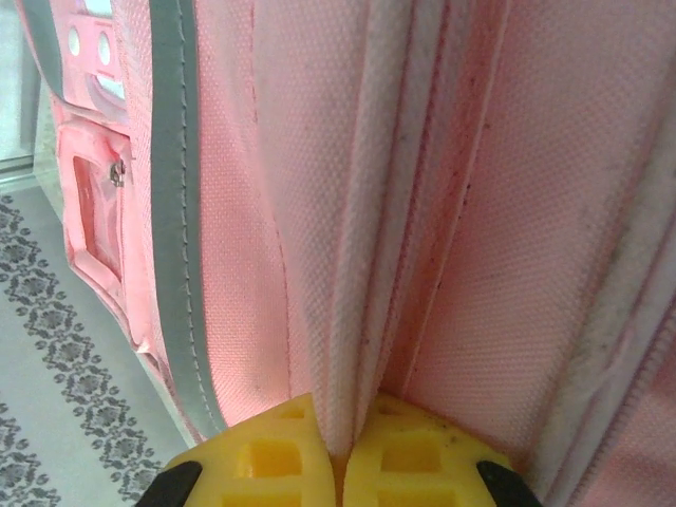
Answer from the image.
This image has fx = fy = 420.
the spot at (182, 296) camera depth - 4 in
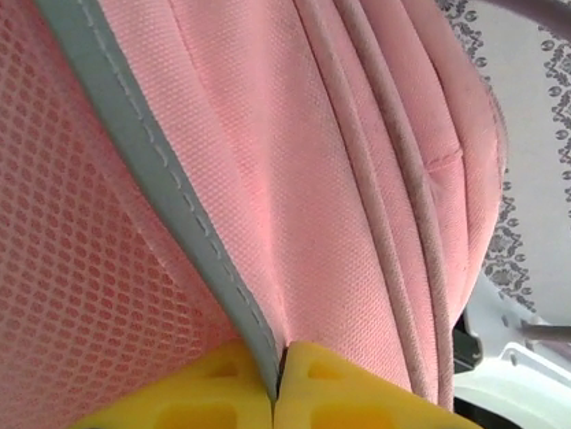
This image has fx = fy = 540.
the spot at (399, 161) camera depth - 6 in
